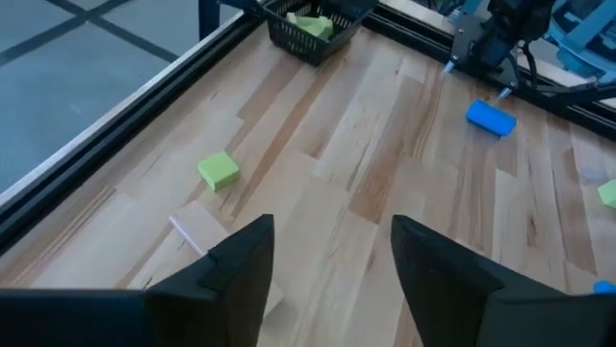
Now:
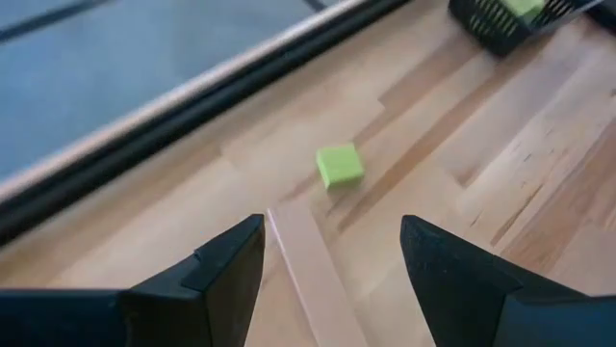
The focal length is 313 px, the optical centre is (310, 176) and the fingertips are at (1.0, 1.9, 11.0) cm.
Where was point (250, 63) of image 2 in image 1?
[124, 112]
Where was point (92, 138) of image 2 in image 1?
out of view
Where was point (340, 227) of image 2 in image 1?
[233, 215]
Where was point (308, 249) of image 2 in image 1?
[212, 236]
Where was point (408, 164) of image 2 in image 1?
[272, 155]
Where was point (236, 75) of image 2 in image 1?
[114, 124]
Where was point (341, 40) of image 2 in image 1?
[195, 79]
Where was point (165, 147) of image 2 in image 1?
[62, 199]
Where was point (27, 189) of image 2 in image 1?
out of view
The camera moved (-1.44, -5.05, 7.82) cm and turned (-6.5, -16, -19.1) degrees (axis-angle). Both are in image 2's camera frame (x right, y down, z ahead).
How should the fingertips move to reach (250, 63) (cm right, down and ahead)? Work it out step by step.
Match in image 1: (124, 112)
Lens distortion: small
Corrected for the turn = (124, 112) rotated by (6.5, 16, 19.1) degrees = (255, 43)
Shift in y = 43 - 63 = -20 px
Pixels from centre = 43 - 176 = -133 px
Depth = (focal length · move down - pixels from centre · move ahead) / shift = (313 · (-5.05) - (-133) · 7.82) / (-20) = (-1580.65 - (-1040.06)) / (-20) = -540.59 / (-20) = 27.0 cm
Right of the camera = (x - centre x) · depth / focal length = (250 - 310) · 27.0 / 313 = -5.2 cm
Down from the camera = (y - centre y) · depth / focal length = (63 - 176) · 27.0 / 313 = -9.7 cm
Offset = (right, down, depth) - fingertips = (-5.2, -9.7, 27.0) - (1.0, 1.9, 11.0) = (-6.2, -11.6, 16.0) cm
Between the fingers? no
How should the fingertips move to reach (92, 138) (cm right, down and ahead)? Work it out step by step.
Match in image 1: out of view, so can't triangulate
Depth ≈ 23.5 cm
Right of the camera ≈ -16.6 cm
Down from the camera ≈ -2.9 cm
Offset = (right, down, depth) - fingertips = (-16.6, -2.9, 23.5) - (1.0, 1.9, 11.0) = (-17.6, -4.8, 12.5) cm
Between the fingers? no
